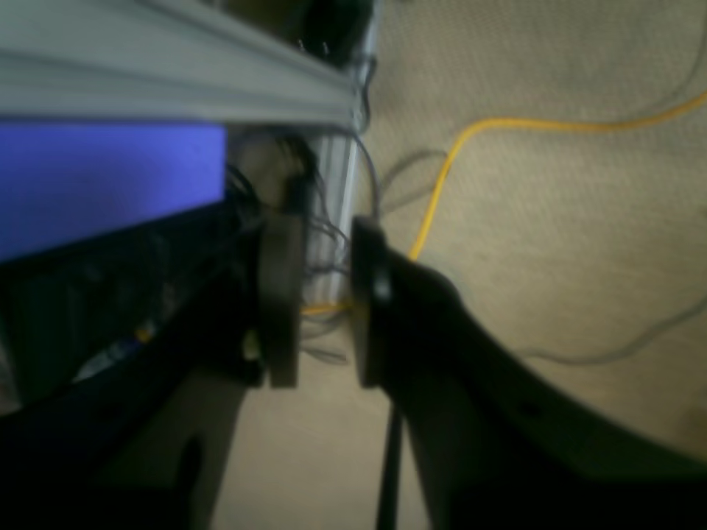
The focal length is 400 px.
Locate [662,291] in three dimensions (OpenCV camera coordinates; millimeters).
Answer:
(519, 44, 718)

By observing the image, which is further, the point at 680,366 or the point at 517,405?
the point at 680,366

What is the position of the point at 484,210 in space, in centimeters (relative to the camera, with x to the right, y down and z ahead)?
(22.8, -9.5, 72.8)

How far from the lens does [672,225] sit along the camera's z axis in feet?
2.252

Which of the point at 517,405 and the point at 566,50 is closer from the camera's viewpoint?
the point at 517,405

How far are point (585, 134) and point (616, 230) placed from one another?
16.8 centimetres

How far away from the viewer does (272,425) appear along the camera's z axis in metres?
0.971

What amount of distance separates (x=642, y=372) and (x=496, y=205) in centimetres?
40.5

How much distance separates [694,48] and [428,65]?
1.231ft

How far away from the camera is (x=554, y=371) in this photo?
2.609 feet

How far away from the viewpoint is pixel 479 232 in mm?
741

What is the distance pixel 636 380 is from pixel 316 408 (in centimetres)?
63.5

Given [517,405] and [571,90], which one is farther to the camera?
[571,90]

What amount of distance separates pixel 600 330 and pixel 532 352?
12.0 cm

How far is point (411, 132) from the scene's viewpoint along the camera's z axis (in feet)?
2.325

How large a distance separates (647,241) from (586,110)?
239mm

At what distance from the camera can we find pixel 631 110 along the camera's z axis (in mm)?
648

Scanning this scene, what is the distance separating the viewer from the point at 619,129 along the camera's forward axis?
25.84 inches

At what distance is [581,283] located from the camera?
737 mm

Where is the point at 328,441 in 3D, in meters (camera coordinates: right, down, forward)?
(-0.063, 0.419, 0.956)

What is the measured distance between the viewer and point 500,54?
0.655 m
